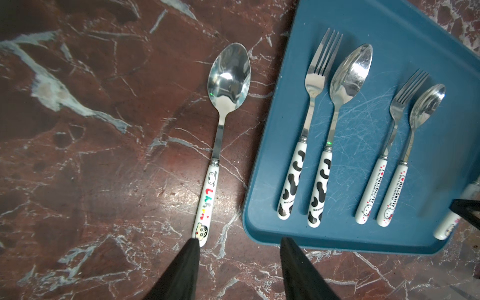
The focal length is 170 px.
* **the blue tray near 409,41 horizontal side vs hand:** right
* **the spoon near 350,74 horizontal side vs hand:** right
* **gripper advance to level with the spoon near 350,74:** 11.0 cm
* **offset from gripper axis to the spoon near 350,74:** right 10.6 cm, then up 7.5 cm
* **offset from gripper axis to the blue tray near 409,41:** right 19.6 cm, then up 10.5 cm
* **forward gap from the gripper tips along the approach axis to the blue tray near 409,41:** 16.3 cm
